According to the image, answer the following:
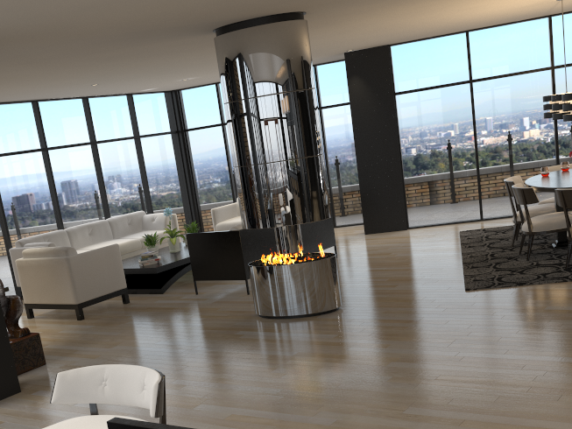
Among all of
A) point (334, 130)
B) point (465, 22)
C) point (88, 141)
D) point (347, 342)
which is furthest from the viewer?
point (334, 130)

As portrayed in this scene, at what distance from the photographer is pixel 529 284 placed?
742cm

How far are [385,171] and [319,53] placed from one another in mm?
2009

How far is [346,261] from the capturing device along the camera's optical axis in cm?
1013

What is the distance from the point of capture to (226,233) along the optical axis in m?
8.87

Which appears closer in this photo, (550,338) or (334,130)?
(550,338)

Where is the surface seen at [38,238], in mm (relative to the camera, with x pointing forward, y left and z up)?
(10894, 3520, -332)

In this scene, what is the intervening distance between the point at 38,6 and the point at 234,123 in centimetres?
260

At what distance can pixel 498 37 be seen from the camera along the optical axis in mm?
11644

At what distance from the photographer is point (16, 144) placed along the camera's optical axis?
11.1 meters

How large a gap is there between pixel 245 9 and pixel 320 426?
11.7 feet

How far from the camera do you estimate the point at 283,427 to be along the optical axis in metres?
4.60

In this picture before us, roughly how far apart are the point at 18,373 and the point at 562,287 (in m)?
4.97

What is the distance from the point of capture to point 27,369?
22.1ft

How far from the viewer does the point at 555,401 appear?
176 inches

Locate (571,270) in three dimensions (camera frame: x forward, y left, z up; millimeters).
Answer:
(7747, -2782, -556)

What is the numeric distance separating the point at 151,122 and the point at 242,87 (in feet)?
21.5

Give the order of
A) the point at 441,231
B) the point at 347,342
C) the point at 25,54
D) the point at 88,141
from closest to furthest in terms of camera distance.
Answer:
the point at 347,342
the point at 25,54
the point at 441,231
the point at 88,141

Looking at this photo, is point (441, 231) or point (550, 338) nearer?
point (550, 338)

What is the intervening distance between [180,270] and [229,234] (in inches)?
55.4

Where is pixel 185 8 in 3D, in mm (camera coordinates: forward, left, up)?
(6006, 759, 1522)

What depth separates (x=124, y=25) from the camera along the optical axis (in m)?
6.32

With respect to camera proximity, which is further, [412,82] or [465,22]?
[412,82]
